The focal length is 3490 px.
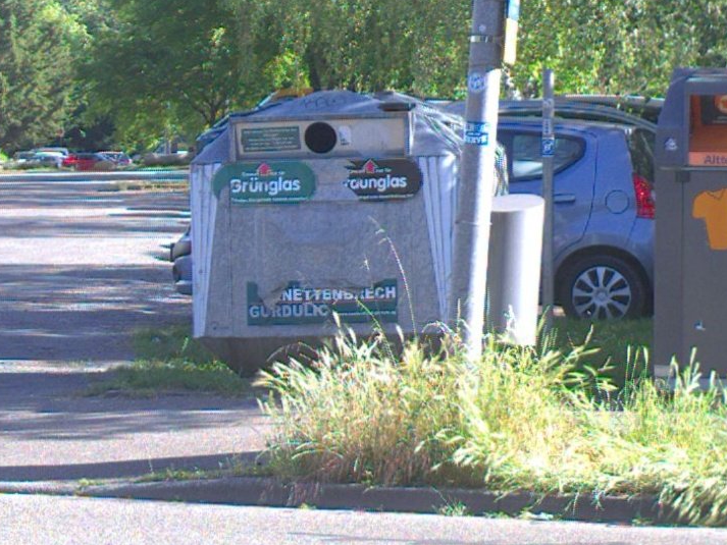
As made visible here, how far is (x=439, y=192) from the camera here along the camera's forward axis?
19.1m

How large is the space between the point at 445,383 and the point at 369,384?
48 cm

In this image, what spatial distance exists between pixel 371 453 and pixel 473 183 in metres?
3.71

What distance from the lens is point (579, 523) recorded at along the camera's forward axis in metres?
15.0

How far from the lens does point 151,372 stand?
2077 cm

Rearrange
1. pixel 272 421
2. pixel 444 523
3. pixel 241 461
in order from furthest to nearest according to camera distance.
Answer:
pixel 272 421 → pixel 241 461 → pixel 444 523

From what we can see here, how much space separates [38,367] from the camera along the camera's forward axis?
69.2ft

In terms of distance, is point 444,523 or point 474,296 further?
point 474,296

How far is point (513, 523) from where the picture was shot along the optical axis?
14938 millimetres

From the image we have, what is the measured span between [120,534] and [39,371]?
271 inches

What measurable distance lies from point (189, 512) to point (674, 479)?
211 cm

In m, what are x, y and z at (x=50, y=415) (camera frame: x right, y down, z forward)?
(-1.67, 0.76, 18.62)

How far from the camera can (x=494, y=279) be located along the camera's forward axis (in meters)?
16.1

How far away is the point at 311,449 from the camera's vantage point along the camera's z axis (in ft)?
51.8

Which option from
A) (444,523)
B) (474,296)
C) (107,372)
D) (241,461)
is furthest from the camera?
(107,372)

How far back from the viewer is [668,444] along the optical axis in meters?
16.0

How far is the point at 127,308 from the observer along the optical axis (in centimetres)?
2564

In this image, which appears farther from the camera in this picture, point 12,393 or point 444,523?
point 12,393

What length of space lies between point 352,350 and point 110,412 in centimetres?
145

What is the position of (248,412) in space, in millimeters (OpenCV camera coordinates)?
(-610, 730, 18449)

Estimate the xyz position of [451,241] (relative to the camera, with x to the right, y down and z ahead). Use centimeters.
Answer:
(48, -17, 1902)

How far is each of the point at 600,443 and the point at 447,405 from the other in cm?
74
